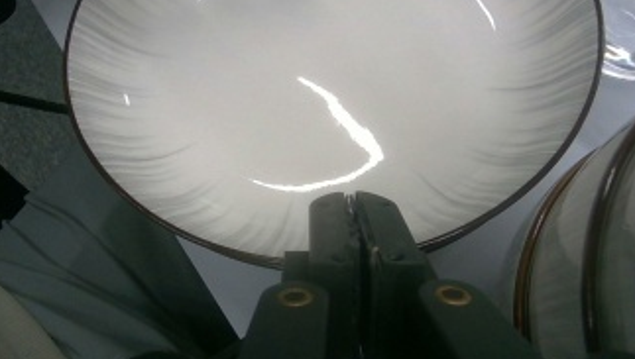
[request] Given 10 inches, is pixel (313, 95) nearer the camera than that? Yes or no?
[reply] yes
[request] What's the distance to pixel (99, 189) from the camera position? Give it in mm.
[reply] ~264 millimeters
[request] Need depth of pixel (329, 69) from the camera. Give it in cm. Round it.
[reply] ~18 centimeters
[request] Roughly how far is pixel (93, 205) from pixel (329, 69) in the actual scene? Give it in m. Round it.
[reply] ~0.17 meters
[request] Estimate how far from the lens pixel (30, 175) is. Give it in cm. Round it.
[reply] ~98 centimeters
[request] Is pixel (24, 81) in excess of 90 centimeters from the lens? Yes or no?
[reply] yes
